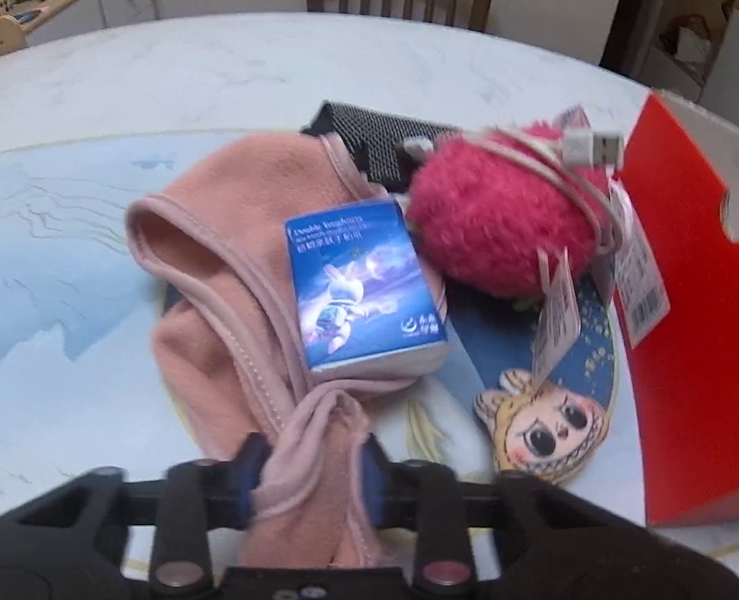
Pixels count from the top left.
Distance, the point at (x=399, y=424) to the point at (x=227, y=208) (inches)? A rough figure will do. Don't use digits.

Five inches.

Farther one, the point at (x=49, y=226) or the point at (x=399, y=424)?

The point at (x=49, y=226).

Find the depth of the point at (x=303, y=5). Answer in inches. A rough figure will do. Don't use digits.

Forty-three inches.

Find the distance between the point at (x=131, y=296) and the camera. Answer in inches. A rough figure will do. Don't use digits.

Nine inches.

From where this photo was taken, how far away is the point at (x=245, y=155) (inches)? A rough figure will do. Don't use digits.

Eight inches.

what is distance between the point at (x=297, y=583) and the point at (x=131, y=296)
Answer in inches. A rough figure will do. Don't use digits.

Nine inches.

